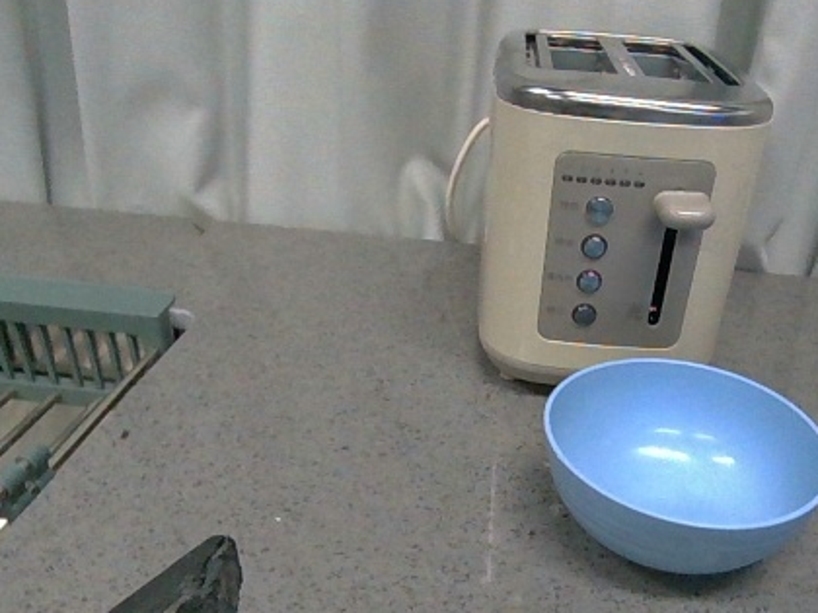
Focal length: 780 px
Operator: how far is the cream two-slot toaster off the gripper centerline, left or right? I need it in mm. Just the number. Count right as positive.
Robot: 68
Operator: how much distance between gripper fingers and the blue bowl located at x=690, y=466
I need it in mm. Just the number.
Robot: 337
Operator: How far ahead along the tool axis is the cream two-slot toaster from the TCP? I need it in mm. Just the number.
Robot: 339
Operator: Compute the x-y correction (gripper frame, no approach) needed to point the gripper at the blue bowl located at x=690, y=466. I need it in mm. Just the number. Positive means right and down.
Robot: (103, 165)
